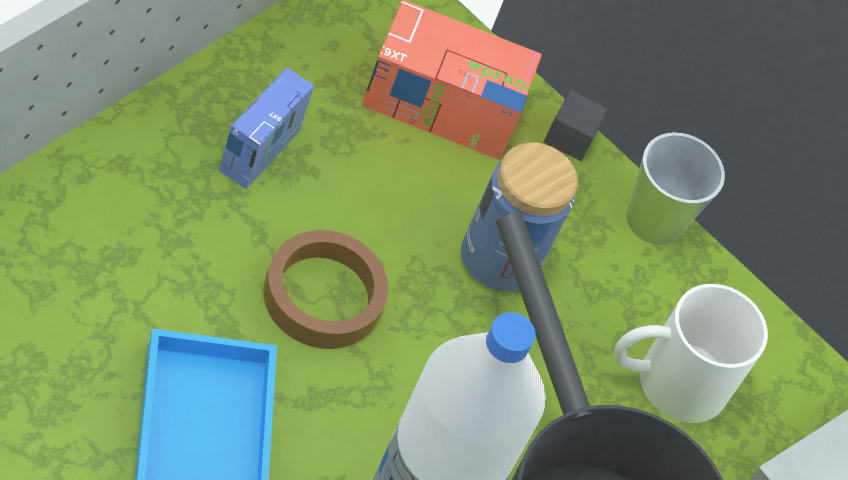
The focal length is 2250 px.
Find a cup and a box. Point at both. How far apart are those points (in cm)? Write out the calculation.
Cup: pixel (673, 186), depth ≈ 196.5 cm
Box: pixel (266, 128), depth ≈ 184.3 cm
Difference in the image plane ≈ 35.0 cm
Depth difference = 196.5 − 184.3 = 12.2 cm
Total distance = √(difference in the image plane² + depth difference²) = √(35.0² + 12.2²) = 37.1 cm
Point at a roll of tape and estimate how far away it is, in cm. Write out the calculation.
Pixel: (311, 325)
Opposite edges: (268, 270), (383, 308)
Apparent size = √((383 − 268)² + (308 − 270)²) = 121 px
Actual size ≈ 9.8 cm
Depth = focal length × actual size ÷ apparent size = 2250 × 9.8 ÷ 121 = 182.2 cm
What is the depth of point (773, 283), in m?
2.449
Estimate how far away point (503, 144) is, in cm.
194.8
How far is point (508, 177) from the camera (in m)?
1.794
